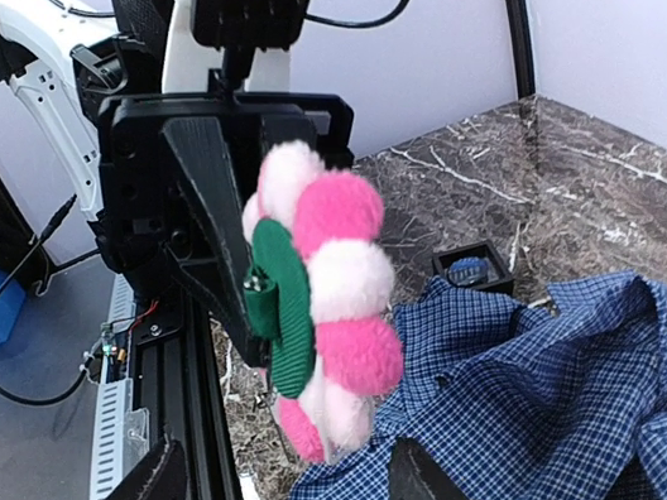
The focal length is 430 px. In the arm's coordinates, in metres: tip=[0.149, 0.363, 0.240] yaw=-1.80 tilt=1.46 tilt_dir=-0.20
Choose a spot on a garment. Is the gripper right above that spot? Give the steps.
Garment: at (561, 421)
Where the gripper would land: (289, 459)
Error right in the picture ≈ 0.134 m
Error up in the picture ≈ 0.073 m
Picture right, in the arm's axes = (cos(yaw), sin(yaw)) = (cos(-1.80), sin(-1.80)) = (-0.227, -0.974)
Picture up, in the arm's axes = (-sin(yaw), cos(yaw)) = (0.974, -0.227)
Move = error right × picture right + error up × picture up = 0.134 × (-0.227, -0.974) + 0.073 × (0.974, -0.227) = (0.041, -0.147) m
New position = tip + move = (0.149, 0.363) + (0.041, -0.147) = (0.190, 0.216) m
Distance to move = √(0.041² + (-0.147)²) = 0.153 m
Lined up (within 0.02 m)? 0.153 ≥ 0.02, so no
